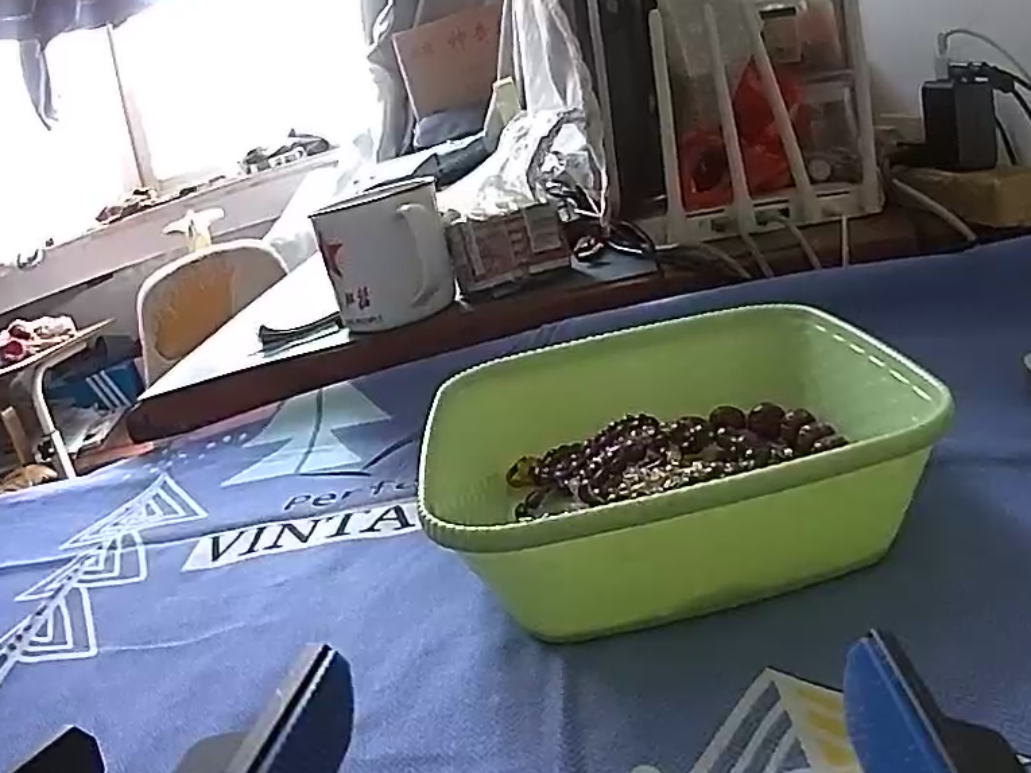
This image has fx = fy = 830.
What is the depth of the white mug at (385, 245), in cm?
54.7
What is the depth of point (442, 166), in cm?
120.5
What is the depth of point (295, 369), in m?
0.535
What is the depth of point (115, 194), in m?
1.797
